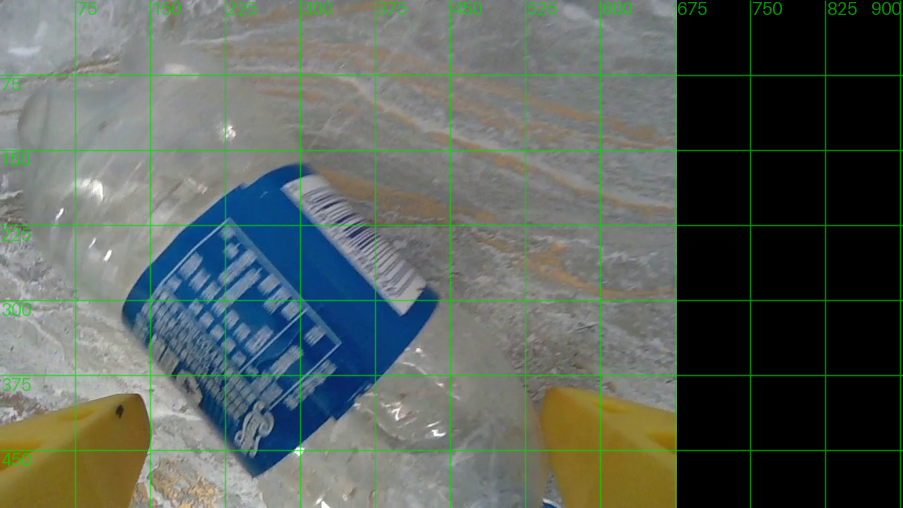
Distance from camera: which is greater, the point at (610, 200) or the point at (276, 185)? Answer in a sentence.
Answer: For the point at (610, 200) versus the point at (276, 185), the deeper object is the point at (610, 200).
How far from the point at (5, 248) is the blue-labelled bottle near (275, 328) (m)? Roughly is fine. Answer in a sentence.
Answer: The 3D distance between the blue-labelled bottle near (275, 328) and the point at (5, 248) comes to 0.14 metres.
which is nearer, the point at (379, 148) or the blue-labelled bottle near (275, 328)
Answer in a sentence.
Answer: Of the point at (379, 148) and the blue-labelled bottle near (275, 328), nearest the camera position is the blue-labelled bottle near (275, 328).
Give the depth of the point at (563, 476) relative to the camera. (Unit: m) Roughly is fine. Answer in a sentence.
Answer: The point at (563, 476) is at a depth of 0.09 metres.
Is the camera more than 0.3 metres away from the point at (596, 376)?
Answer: No
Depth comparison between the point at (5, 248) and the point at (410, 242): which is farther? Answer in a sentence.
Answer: Looking at the point at (5, 248) and the point at (410, 242), the one further back is the point at (5, 248).
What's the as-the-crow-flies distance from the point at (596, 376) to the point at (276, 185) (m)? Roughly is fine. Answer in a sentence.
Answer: The point at (276, 185) lies at a distance from the point at (596, 376) of about 0.10 metres.
